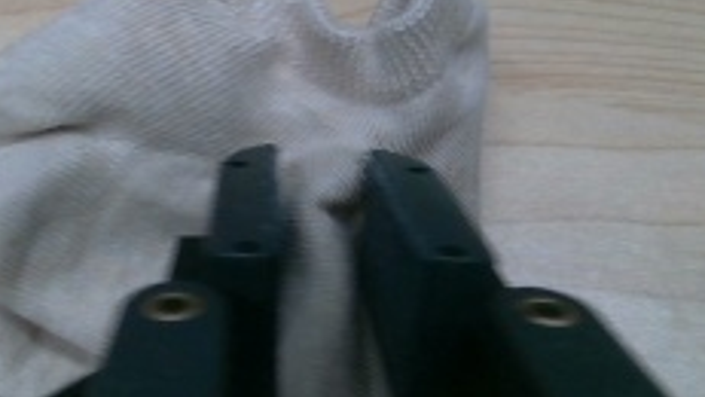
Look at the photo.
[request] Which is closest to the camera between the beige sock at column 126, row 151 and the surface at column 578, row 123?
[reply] The beige sock at column 126, row 151.
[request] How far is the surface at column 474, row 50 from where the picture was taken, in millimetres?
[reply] 126 mm.
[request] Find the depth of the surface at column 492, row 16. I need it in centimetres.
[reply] 15.2 cm.
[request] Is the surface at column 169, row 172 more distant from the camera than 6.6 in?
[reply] Nope.
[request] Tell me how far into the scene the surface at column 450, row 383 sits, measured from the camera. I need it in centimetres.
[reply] 7.8 cm.
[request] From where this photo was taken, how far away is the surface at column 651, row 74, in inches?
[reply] 5.9 in.
